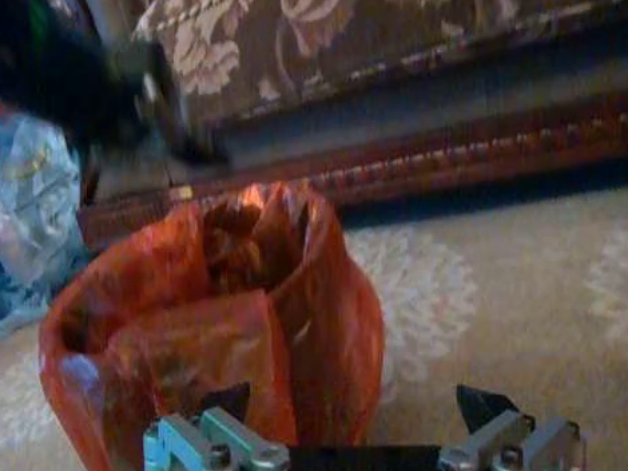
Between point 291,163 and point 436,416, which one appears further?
point 291,163

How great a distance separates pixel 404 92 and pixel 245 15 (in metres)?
0.301

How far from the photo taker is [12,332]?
41.50 inches

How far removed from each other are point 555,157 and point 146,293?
0.698 metres

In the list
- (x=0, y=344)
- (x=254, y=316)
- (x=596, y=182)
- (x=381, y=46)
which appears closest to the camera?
(x=254, y=316)

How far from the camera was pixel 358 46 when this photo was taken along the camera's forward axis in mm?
710

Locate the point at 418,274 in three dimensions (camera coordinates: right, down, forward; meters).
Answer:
(0.191, 0.054, 0.783)

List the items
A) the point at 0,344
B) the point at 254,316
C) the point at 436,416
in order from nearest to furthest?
the point at 254,316 → the point at 436,416 → the point at 0,344

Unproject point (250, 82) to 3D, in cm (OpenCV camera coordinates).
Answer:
(-11.1, -20.1, 77.5)

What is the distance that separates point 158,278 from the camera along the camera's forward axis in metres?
0.416

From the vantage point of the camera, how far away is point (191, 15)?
2.567 ft

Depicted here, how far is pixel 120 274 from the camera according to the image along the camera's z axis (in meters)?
0.399

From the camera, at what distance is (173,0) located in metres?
0.806

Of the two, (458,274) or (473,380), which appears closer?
(473,380)

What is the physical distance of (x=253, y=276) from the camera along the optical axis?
17.04 inches

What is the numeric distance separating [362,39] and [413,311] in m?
0.340

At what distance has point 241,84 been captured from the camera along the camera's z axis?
780 millimetres

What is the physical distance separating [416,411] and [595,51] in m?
0.545

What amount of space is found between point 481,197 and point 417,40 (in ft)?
1.204

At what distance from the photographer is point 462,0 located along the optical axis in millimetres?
654

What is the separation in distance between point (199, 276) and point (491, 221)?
2.076ft

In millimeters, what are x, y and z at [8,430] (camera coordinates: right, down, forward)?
(-522, 250, 748)

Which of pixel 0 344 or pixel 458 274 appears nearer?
pixel 458 274
